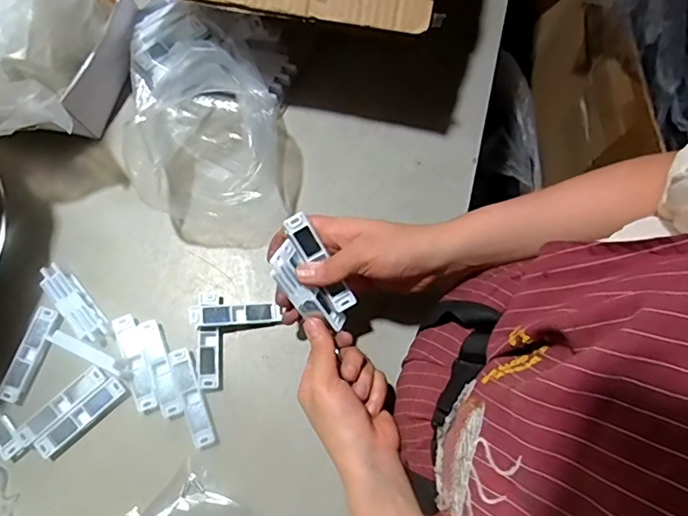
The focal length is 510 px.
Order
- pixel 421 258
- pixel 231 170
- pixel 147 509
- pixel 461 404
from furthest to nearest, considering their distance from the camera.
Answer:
pixel 231 170, pixel 147 509, pixel 421 258, pixel 461 404

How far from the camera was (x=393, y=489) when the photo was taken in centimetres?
38.8

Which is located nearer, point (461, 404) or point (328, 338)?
point (461, 404)

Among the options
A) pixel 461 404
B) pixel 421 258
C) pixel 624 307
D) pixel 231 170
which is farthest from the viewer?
pixel 231 170

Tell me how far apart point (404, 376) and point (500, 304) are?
10.1 centimetres

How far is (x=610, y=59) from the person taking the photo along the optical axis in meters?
0.697

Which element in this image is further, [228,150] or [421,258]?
[228,150]

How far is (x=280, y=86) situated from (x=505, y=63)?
551 mm

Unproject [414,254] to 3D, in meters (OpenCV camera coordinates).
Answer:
(0.055, -0.003, 0.410)

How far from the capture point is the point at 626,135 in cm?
70.4

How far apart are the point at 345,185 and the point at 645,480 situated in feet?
1.338

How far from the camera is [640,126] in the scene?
0.668 metres

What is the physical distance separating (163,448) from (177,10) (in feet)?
1.418

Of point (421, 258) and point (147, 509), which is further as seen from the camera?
point (147, 509)

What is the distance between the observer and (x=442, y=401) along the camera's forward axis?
1.255 feet

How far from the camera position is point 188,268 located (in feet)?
1.731

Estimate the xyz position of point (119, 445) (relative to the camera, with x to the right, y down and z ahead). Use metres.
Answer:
(-0.217, 0.181, 0.483)

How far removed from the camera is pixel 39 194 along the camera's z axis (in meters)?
0.537

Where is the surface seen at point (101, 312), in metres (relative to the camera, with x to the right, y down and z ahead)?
(-0.244, 0.055, 0.502)

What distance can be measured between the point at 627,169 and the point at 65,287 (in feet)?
1.728

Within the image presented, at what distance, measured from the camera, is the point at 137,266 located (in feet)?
1.725

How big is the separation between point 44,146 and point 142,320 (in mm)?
234

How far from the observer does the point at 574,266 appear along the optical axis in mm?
313
